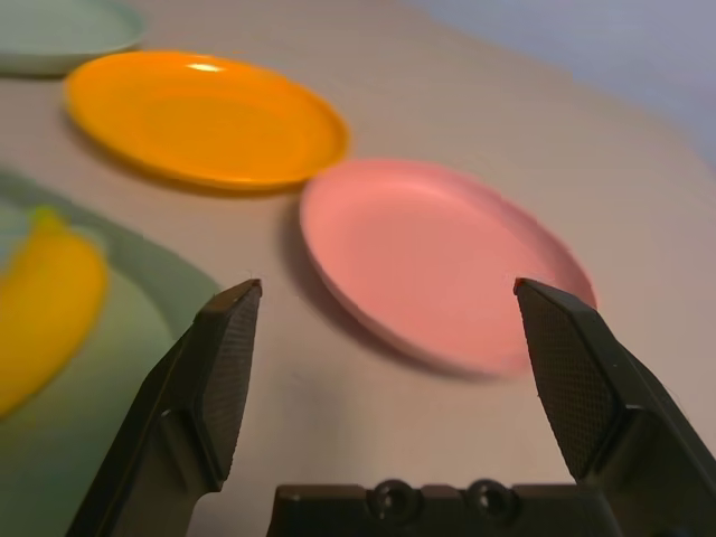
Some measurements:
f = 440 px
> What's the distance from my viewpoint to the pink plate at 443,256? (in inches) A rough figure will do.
~12 in
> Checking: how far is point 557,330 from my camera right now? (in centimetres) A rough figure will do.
~10 cm
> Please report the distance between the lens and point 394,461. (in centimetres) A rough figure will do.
~19 cm
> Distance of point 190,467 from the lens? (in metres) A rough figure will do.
~0.08 m
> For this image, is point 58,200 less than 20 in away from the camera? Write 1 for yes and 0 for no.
1
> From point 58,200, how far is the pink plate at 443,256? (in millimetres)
~233 mm
